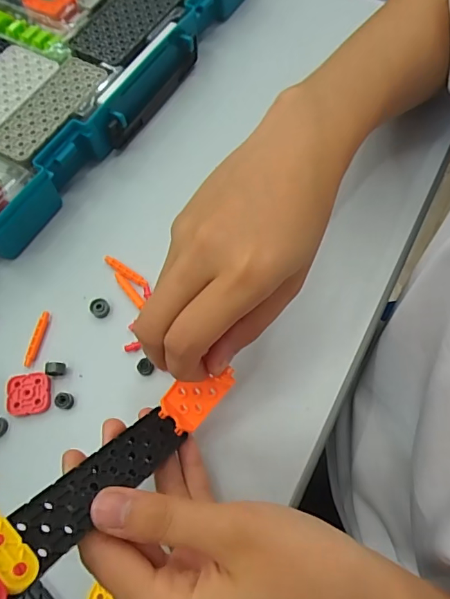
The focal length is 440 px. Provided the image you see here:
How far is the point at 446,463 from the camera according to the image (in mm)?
231

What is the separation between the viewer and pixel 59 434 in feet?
0.885

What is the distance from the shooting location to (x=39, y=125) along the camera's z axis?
1.036 ft

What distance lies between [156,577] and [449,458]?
15.4 centimetres

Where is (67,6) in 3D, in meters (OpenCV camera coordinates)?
(-0.131, -0.244, 0.368)

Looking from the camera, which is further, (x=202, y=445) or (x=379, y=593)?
(x=202, y=445)

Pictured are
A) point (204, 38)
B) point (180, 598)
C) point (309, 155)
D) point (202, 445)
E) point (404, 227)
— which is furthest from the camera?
point (204, 38)

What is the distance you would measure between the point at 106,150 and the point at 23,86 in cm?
7.4

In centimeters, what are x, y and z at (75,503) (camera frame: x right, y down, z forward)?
(-6.3, 8.6, 18.7)

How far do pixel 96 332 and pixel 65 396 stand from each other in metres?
0.046

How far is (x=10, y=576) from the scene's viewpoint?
15.1 centimetres

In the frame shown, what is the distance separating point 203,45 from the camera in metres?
0.404

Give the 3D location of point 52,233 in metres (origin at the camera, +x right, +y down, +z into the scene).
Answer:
(-0.128, -0.049, 0.328)

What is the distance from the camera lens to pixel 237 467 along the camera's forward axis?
0.862ft

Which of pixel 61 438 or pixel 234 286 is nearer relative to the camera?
pixel 234 286

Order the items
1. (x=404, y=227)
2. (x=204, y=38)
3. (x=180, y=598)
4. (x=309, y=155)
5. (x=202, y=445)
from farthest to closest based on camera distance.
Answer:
(x=204, y=38) → (x=404, y=227) → (x=202, y=445) → (x=309, y=155) → (x=180, y=598)

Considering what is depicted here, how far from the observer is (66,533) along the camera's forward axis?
0.580 feet

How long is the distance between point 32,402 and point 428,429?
0.771ft

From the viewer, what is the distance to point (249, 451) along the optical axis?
0.876ft

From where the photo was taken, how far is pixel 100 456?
20.9 cm

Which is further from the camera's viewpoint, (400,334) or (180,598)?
(400,334)

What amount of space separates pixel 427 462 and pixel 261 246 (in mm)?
168

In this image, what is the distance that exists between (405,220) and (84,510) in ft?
0.918
